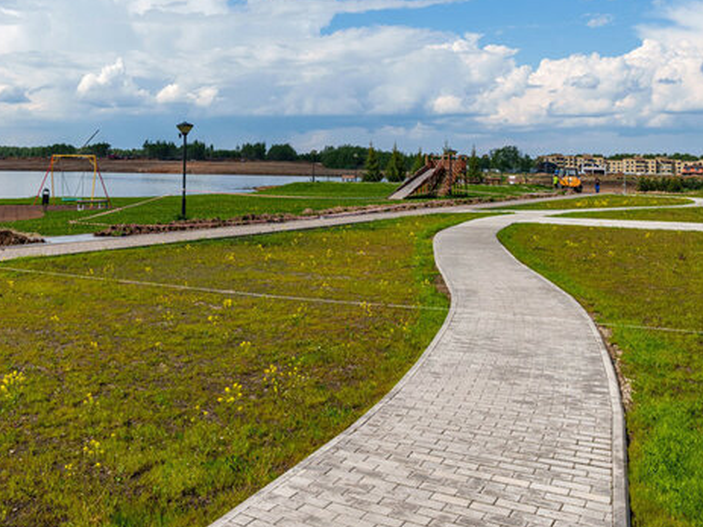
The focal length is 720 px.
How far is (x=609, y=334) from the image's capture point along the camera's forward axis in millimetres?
9834

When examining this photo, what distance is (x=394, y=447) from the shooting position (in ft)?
18.8

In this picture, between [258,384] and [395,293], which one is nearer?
[258,384]

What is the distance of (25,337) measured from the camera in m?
8.35

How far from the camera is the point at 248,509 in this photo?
4.61 metres

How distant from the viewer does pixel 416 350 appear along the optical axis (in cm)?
870

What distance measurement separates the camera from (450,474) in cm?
532

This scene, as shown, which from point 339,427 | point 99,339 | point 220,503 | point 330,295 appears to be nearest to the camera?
point 220,503

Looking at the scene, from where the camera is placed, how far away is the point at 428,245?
62.0 feet

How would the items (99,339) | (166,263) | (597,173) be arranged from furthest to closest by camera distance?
(597,173)
(166,263)
(99,339)

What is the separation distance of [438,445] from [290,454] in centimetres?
115

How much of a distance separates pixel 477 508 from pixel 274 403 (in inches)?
91.3

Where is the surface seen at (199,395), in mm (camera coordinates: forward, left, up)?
(6709, 1444, -1225)

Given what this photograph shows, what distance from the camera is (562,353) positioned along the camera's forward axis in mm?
8689

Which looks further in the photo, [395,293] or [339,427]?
[395,293]

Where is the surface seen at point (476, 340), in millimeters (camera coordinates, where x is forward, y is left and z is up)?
(9110, -1455, -911)

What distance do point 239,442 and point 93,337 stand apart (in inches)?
143

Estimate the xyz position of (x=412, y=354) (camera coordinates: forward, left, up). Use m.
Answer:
(8.50, -0.65, -1.02)

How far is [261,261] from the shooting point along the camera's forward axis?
50.8 feet

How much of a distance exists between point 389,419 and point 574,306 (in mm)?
5953

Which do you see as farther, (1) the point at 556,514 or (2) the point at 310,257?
(2) the point at 310,257

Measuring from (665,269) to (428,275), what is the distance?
497 centimetres

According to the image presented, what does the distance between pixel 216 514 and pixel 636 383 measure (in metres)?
4.78
